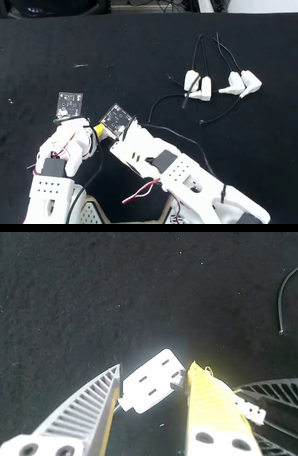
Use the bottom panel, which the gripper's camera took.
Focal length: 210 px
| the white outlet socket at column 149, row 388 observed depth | 16cm. |
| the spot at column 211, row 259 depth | 22cm. |
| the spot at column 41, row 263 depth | 21cm. |
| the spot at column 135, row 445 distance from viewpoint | 17cm. |
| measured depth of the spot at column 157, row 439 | 17cm. |
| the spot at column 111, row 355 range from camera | 18cm. |
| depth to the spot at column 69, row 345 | 19cm. |
